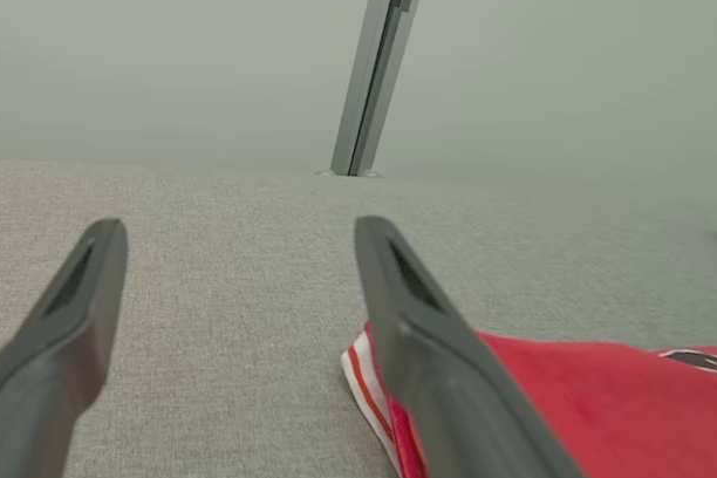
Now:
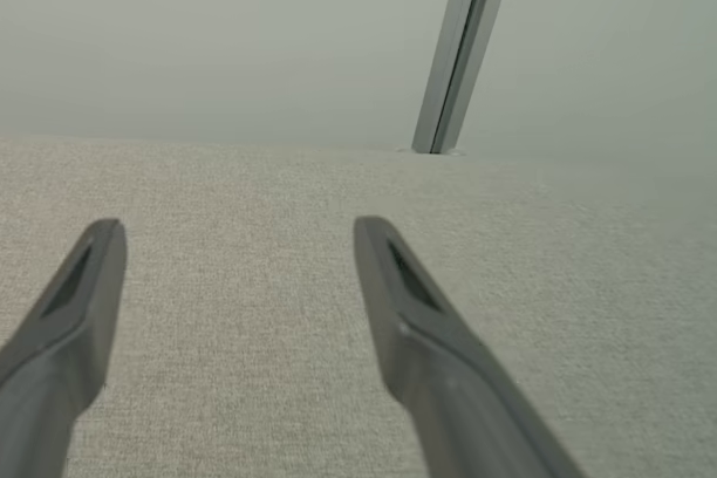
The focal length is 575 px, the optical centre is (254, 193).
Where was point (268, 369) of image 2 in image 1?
[175, 389]
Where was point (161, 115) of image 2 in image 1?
[83, 137]
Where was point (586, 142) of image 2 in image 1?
[492, 164]
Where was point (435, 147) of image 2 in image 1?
[352, 169]
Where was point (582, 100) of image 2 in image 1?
[487, 125]
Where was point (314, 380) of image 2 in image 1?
[219, 398]
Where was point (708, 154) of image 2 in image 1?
[600, 174]
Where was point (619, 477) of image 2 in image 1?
hidden
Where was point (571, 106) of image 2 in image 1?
[477, 130]
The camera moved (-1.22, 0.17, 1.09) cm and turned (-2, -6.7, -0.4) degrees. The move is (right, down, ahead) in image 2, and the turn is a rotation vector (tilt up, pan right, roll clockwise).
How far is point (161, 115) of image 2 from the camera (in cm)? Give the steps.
In image 1: (83, 137)
Lens distortion: small
With the camera's turn undone = (83, 137) rotated by (2, 6.7, 0.4) degrees = (154, 118)
Shift in x = 154 - 161 = -7 px, too small to triangulate
Depth: about 75.2 cm
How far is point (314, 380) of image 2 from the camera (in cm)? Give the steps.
In image 1: (219, 398)
Lens distortion: small
With the camera's turn undone = (219, 398) rotated by (2, 6.7, 0.4) degrees = (285, 376)
Shift in x = 285 - 314 = -29 px
Pixels from centre = 285 - 254 = 31 px
Depth = (focal length * move right - pixels from centre * move ahead) / shift = (575 * (-1.22) - 31 * 1.09) / (-29) = (-701.5 - 33.79) / (-29) = -735.29 / (-29) = 25.4 cm
